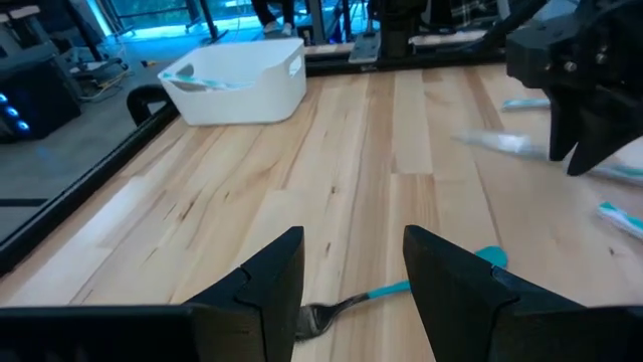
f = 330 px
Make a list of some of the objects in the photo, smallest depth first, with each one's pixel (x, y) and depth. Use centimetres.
teal handled fork: [313, 320]; 23.2 cm
clear plastic wrapped utensil: [518, 145]; 35.8 cm
white plastic bin: [255, 81]; 43.6 cm
black computer tower: [35, 100]; 260.6 cm

